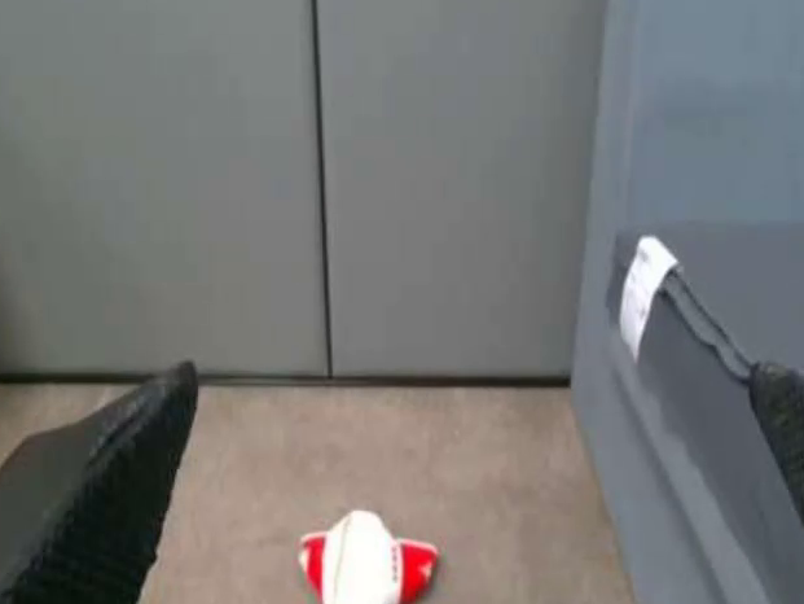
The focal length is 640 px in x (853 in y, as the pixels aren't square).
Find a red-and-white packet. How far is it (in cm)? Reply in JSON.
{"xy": [365, 572], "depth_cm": 72.2}
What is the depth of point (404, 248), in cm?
102.4
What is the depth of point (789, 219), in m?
0.77
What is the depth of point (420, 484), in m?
0.92
